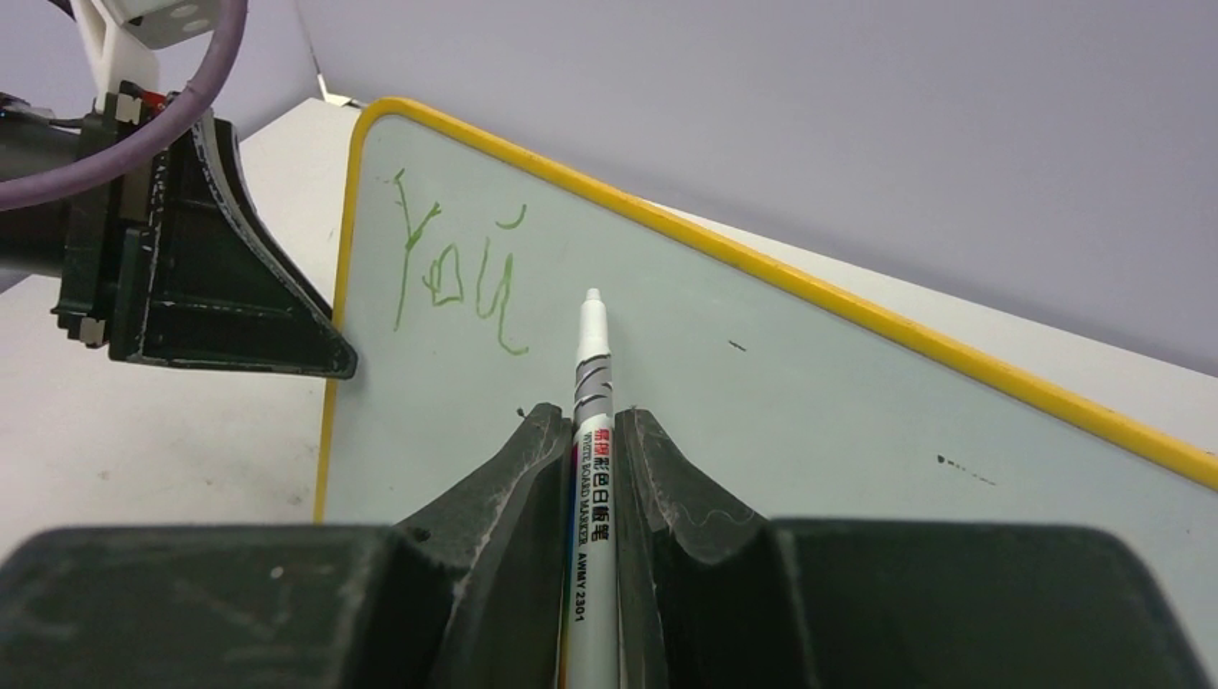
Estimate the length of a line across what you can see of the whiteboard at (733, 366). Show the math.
Physical span ≈ 29.0 cm
Endpoints: (336, 305), (1154, 431)
Span in pixels = sqrt((1154 - 336)^2 + (431 - 305)^2) = 828 px
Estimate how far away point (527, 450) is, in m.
0.11
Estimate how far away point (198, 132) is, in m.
0.22
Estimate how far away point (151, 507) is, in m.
0.40
